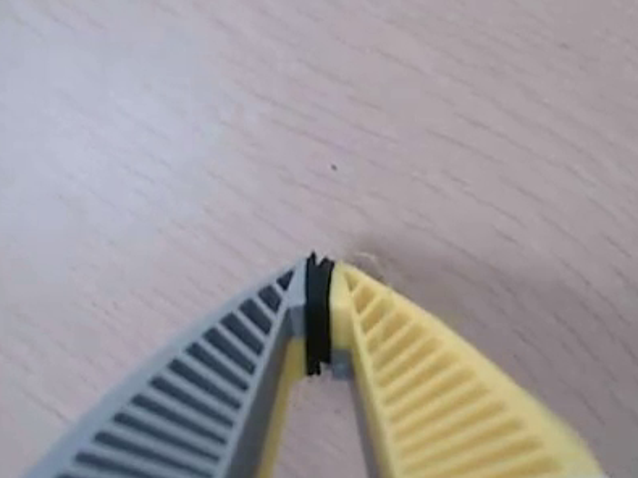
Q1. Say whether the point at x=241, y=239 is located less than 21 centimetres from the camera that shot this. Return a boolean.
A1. true

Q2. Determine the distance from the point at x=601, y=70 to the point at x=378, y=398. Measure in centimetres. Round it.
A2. 7

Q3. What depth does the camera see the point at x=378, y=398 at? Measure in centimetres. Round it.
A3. 10

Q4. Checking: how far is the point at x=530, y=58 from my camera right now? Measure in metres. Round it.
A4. 0.12

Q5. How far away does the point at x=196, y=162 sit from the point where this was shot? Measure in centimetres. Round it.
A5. 13

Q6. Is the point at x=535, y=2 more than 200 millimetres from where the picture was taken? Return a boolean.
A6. false

